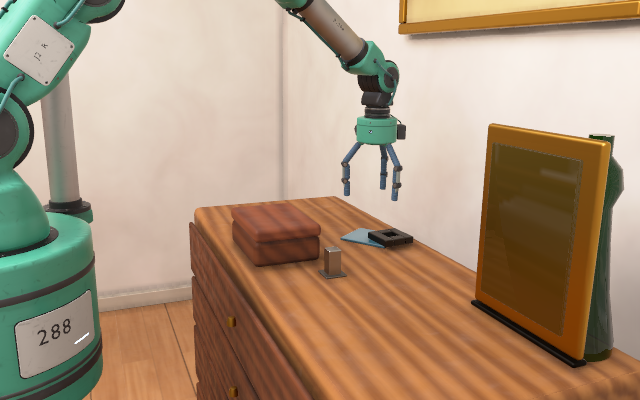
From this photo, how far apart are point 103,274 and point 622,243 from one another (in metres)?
2.562

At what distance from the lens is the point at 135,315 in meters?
3.002

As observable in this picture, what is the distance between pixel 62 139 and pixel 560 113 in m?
1.074

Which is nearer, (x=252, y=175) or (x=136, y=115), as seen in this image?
(x=136, y=115)

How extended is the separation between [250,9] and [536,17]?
1.976 m

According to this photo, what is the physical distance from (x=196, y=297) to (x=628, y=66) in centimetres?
130.8

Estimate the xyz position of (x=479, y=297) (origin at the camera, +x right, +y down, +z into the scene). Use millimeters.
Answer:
(303, 185, 1092)

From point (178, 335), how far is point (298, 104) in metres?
1.297

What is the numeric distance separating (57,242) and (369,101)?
78.8 centimetres

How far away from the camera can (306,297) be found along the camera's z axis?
1136mm

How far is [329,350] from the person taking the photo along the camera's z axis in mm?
930

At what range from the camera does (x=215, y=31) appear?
2968 mm

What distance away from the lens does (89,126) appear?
2.843m

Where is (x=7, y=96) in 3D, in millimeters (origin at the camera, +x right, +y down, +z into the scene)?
(-444, -147, 816)

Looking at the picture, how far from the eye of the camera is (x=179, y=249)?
3155mm

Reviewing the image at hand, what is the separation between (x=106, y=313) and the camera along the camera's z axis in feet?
9.916

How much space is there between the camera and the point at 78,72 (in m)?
2.771

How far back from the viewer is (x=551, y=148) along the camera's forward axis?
89.2 centimetres

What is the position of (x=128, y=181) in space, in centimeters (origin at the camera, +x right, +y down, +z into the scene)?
(-99.0, -9.6, 297.2)

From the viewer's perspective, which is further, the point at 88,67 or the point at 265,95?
the point at 265,95

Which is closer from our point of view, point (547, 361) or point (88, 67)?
point (547, 361)

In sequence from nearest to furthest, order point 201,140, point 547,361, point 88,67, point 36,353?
point 36,353
point 547,361
point 88,67
point 201,140

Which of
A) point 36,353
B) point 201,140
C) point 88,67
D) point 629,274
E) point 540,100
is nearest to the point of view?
point 36,353
